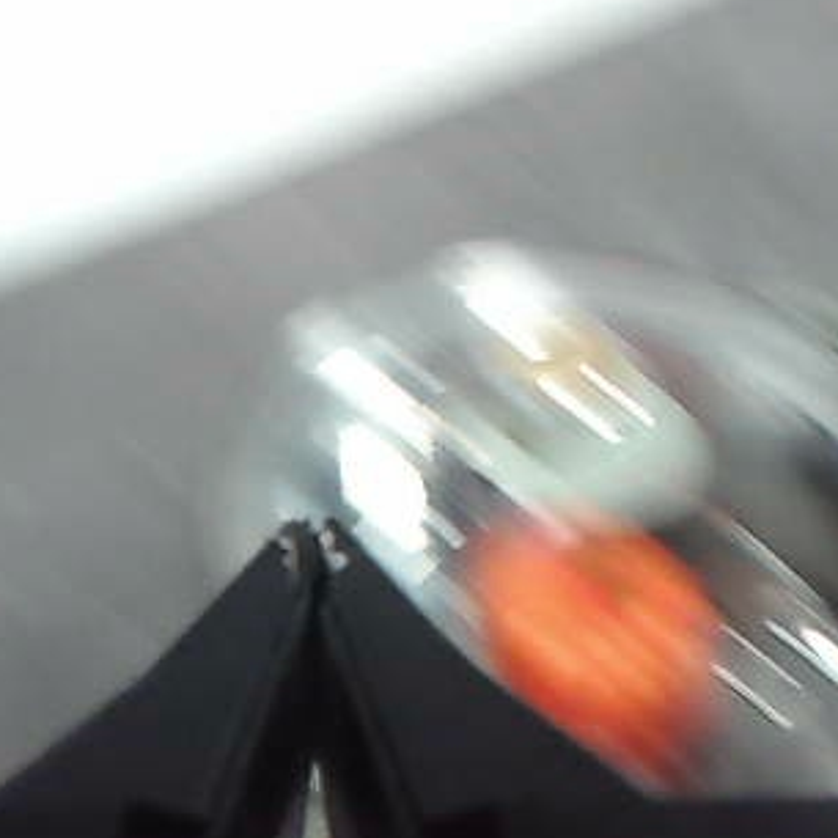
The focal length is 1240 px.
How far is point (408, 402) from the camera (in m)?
0.499
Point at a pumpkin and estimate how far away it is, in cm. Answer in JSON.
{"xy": [597, 633], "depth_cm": 42.4}
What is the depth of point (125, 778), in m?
0.081
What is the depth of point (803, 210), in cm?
77.0
